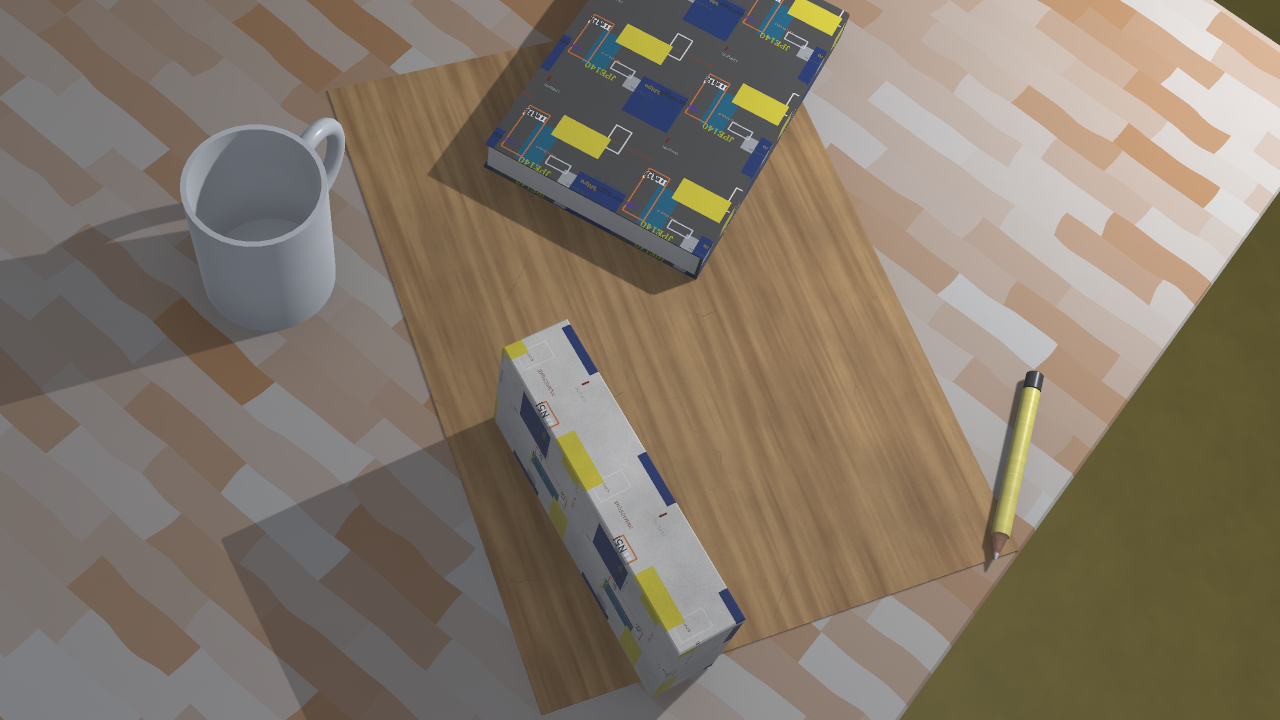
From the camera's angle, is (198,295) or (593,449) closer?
(593,449)

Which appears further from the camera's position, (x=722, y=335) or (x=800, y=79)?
(x=800, y=79)

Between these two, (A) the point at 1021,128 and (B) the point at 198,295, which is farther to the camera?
(A) the point at 1021,128

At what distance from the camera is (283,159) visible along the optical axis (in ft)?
2.60

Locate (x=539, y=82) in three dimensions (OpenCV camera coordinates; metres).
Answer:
(-0.060, -0.166, 0.888)

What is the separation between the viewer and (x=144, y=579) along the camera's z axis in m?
0.75

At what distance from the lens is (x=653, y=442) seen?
825 mm

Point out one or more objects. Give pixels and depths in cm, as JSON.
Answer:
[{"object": "box", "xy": [612, 509], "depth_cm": 70.8}, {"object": "mug", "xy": [262, 205], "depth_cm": 83.5}]

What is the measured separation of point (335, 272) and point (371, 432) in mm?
100

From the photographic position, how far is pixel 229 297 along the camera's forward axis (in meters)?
0.79

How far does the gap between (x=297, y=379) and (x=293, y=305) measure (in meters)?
0.04

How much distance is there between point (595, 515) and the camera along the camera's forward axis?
71.2 centimetres

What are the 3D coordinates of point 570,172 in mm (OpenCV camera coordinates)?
(-40, -109, 864)

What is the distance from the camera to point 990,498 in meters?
0.84

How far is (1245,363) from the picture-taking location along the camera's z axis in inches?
73.67

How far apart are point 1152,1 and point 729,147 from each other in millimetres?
348

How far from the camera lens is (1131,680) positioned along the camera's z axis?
1668mm

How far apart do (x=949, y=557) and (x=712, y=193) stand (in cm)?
24.9
